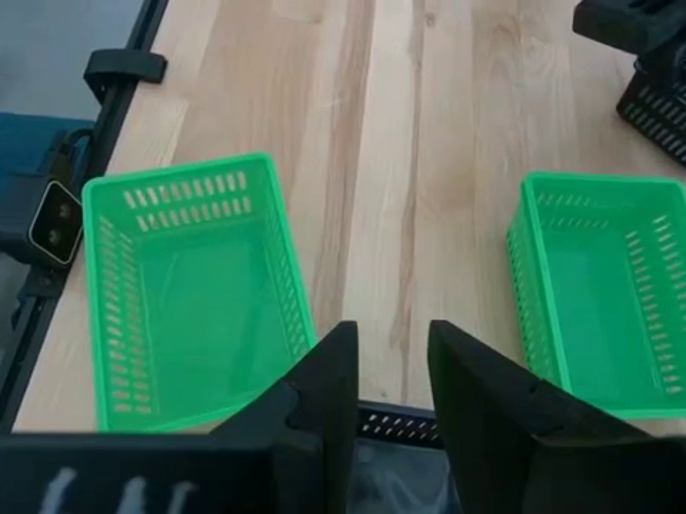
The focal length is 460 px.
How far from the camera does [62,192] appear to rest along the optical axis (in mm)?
282

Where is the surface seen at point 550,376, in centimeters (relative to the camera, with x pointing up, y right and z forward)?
(-6.7, 11.7, 25.9)

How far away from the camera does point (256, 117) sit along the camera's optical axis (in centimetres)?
36.4

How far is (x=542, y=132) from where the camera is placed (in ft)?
1.251

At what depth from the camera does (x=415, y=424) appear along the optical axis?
0.240 m

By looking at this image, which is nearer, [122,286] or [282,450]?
[282,450]

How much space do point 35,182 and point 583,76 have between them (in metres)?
0.434

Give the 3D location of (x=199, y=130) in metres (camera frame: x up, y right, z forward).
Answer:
(0.096, -0.109, 0.355)

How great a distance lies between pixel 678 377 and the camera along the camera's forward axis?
287mm

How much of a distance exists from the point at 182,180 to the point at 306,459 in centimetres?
26.5

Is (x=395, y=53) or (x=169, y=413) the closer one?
(x=169, y=413)

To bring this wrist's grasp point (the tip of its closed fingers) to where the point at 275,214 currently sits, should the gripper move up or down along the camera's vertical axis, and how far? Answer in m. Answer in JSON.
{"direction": "up", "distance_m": 0.044}

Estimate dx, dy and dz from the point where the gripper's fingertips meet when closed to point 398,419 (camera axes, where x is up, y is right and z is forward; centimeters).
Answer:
(-6.4, 1.6, 12.7)

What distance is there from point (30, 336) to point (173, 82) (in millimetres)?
215

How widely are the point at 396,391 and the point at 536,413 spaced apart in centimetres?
23.3

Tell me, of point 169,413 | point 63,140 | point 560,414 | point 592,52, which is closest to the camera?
point 560,414

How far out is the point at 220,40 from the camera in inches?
15.43

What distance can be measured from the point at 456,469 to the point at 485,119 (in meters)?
0.346

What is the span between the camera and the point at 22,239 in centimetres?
25.9

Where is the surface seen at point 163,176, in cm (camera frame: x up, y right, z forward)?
(4.8, -10.7, 27.8)

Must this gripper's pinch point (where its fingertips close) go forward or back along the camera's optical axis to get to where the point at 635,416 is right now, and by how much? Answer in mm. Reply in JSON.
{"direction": "forward", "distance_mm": 126}

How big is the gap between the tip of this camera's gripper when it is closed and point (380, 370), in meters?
0.191

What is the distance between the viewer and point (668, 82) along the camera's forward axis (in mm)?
330

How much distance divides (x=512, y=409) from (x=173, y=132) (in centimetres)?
34.6

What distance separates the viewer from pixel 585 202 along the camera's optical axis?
0.315 meters

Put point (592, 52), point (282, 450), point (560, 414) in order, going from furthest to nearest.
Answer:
point (592, 52), point (560, 414), point (282, 450)

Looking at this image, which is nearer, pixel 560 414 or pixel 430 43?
pixel 560 414
